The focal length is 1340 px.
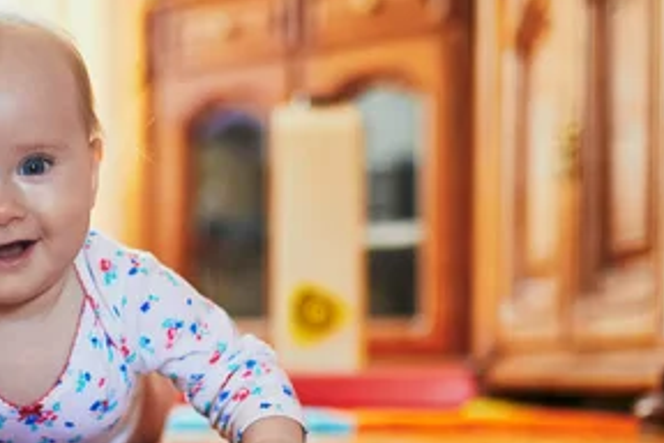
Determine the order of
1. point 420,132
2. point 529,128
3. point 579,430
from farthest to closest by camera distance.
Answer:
1. point 420,132
2. point 529,128
3. point 579,430

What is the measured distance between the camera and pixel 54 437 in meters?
1.08

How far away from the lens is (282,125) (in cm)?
235

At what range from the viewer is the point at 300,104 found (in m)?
2.57

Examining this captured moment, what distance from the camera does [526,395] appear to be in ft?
7.51

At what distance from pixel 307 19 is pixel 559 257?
94 centimetres

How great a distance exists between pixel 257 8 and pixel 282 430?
1910 mm

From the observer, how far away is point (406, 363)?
2505 mm

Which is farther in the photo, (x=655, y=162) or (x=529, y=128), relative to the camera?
(x=529, y=128)

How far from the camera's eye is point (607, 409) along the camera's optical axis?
2.15 metres

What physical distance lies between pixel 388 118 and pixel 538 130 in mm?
573

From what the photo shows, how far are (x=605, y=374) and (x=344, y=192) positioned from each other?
0.69m

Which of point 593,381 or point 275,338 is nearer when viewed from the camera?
point 593,381

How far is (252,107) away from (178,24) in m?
0.29

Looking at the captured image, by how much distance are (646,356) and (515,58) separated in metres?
0.71

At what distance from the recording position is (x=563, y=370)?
76.1 inches

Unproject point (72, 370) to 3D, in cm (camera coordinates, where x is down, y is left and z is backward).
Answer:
(12, 20, -104)

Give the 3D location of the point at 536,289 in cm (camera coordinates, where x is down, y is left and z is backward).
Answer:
(11, -31, -211)

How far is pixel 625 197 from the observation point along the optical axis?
1.80m

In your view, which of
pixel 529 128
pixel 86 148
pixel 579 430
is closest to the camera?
pixel 86 148

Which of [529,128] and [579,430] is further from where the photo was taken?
[529,128]

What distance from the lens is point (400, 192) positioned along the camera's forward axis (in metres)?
2.63

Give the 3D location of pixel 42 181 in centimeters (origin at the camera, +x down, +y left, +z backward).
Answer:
(-3, 20, -93)
